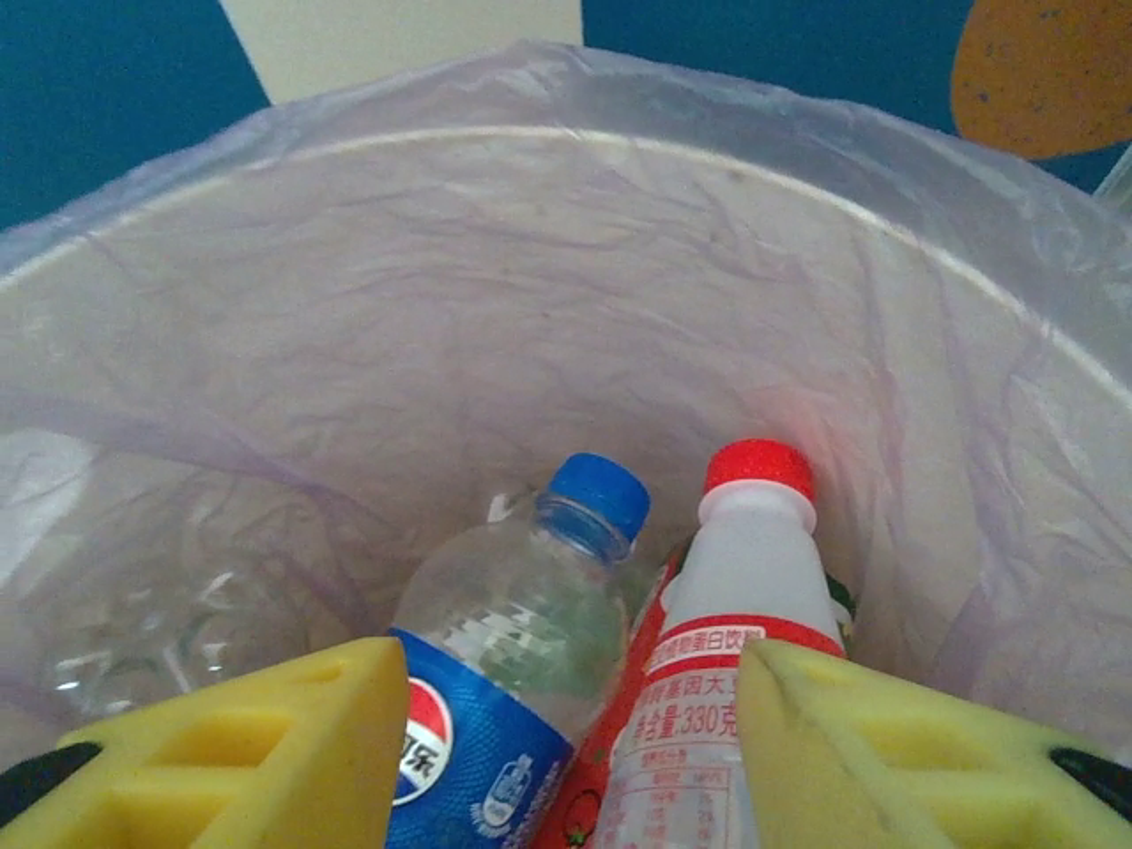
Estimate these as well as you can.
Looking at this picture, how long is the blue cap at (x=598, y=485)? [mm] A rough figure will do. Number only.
28
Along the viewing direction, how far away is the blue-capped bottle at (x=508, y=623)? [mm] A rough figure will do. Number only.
165
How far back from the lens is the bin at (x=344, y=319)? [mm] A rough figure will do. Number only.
191
